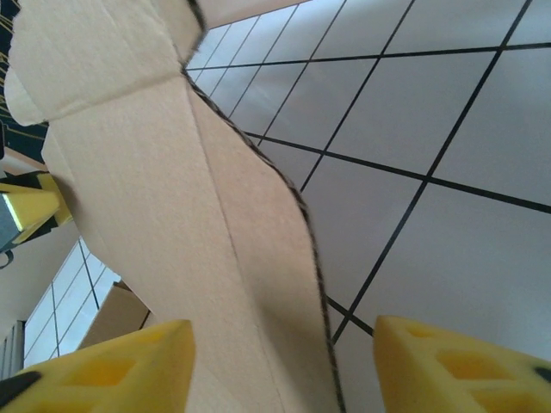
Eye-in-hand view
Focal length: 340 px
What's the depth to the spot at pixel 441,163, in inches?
Roughly 8.4 in.
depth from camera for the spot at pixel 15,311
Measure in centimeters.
It's 69.1 cm away.
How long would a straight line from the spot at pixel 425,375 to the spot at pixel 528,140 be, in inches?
Approximately 7.1 in.
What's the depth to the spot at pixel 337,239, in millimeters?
It's roughly 244 mm from the lens.
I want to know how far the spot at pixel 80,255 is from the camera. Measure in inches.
About 24.5 in from the camera.
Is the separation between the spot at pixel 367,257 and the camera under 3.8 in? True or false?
false
